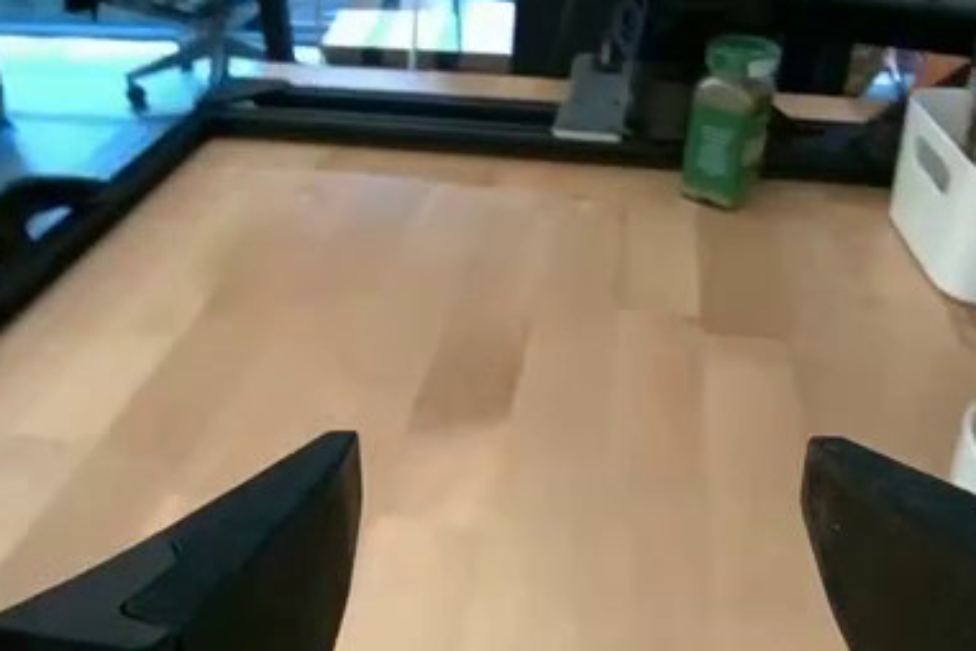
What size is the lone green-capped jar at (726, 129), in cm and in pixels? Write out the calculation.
True size ≈ 11.2 cm
Edges: (714, 206), (743, 34)
Size in pixels = sqrt((743 - 714)^2 + (206 - 34)^2) = 174 px
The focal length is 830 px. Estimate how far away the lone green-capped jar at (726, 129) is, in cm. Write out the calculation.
Depth = focal length * true size / size in pixels = 830 * 11.2 / 174 = 53.4 cm
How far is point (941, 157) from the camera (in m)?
0.492
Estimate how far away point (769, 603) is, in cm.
32.0
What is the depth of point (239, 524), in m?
0.077
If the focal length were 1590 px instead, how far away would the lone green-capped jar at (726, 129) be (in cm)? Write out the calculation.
Depth = focal length * true size / size in pixels = 1590 * 11.2 / 174 = 102.3 cm
